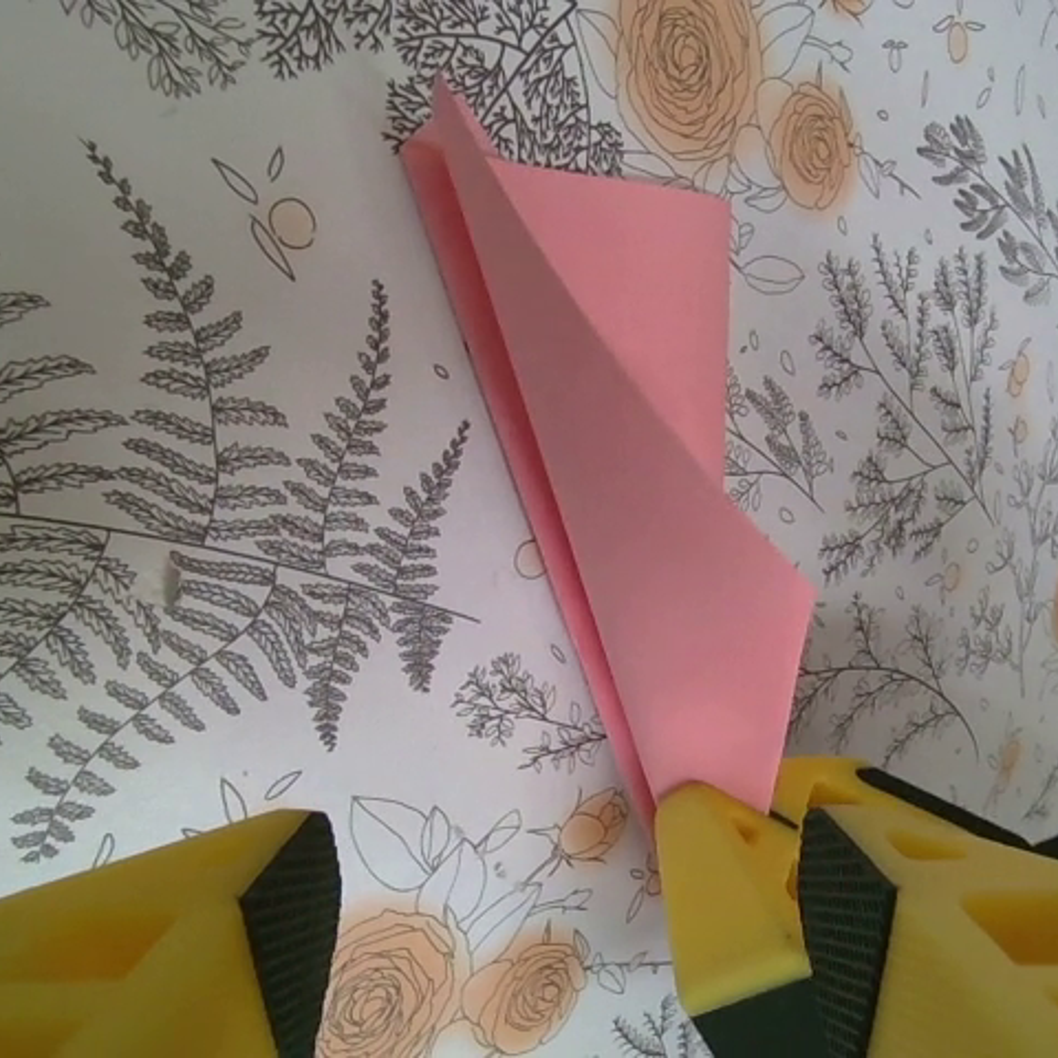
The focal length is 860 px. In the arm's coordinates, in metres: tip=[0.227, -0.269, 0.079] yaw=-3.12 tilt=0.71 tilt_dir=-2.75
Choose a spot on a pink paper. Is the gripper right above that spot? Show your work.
Pink paper: at (635, 441)
Where the gripper would land: (321, 673)
Gap right in the image: about 0.046 m
Gap up in the image: about 0.037 m
Image right, in the arm's axes = (cos(yaw), sin(yaw)) = (cos(-3.12), sin(-3.12)) = (-1.000, -0.022)
Image up, in the arm's axes = (-sin(yaw), cos(yaw)) = (0.022, -1.000)
Move = gap right * image right + gap up * image up = 0.046 * (-1.000, -0.022) + 0.037 * (0.022, -1.000) = (-0.045, -0.038) m
New position = tip + move = (0.227, -0.269) + (-0.045, -0.038) = (0.182, -0.307) m
Distance to move = sqrt((-0.045)^2 + (-0.038)^2) = 0.059 m
Lined up (within 0.02 m)? 0.059 >= 0.02, so no
